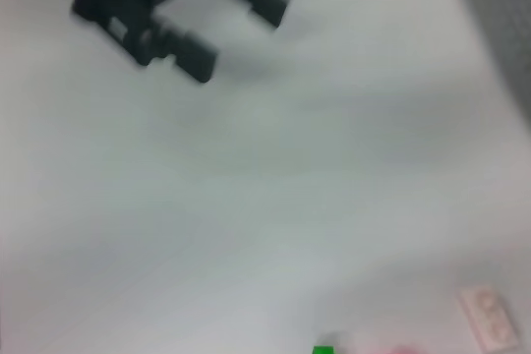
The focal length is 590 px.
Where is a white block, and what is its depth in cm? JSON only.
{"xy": [491, 317], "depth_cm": 29.9}
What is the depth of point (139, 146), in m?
0.375
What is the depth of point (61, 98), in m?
0.399
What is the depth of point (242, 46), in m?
0.406
